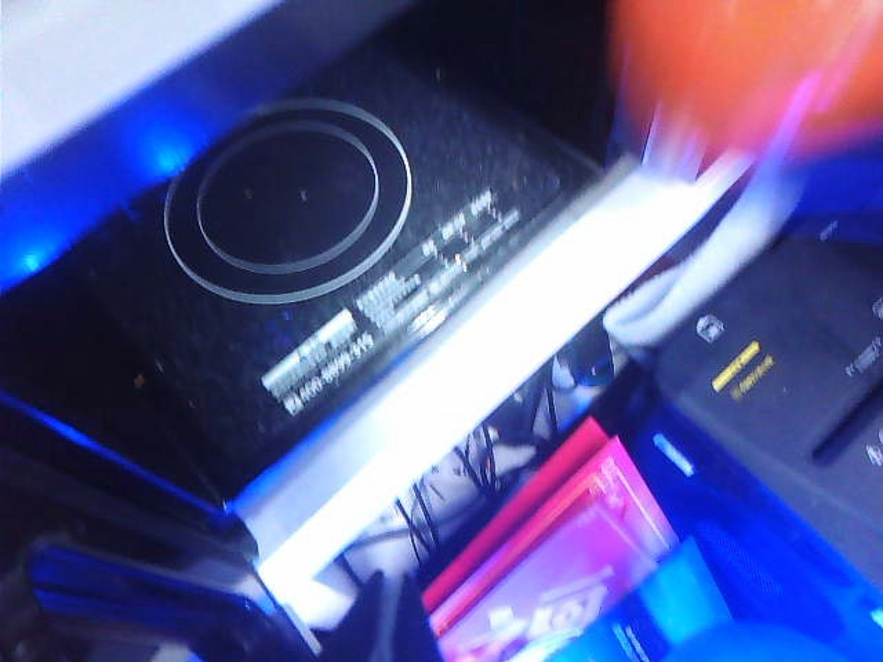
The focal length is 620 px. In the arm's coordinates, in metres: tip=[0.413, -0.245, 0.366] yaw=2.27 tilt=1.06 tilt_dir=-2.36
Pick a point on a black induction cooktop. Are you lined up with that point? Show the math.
Black induction cooktop: at (250, 293)
Going straight down, the gripper lands: below the image
Error right in the image ≈ -0.142 m
Error up in the image ≈ 0.194 m
Image right, in the arm's axes = (cos(yaw), sin(yaw)) = (cos(2.27), sin(2.27)) = (-0.644, 0.765)
Image up, in the arm's axes = (-sin(yaw), cos(yaw)) = (-0.765, -0.644)
Move = error right × image right + error up × image up = -0.142 × (-0.644, 0.765) + 0.194 × (-0.765, -0.644) = (-0.057, -0.234) m
New position = tip + move = (0.413, -0.245) + (-0.057, -0.234) = (0.356, -0.479) m
Length of the move = √((-0.057)² + (-0.234)²) = 0.241 m
Lined up (within 0.02 m)? 0.241 ≥ 0.02, so no
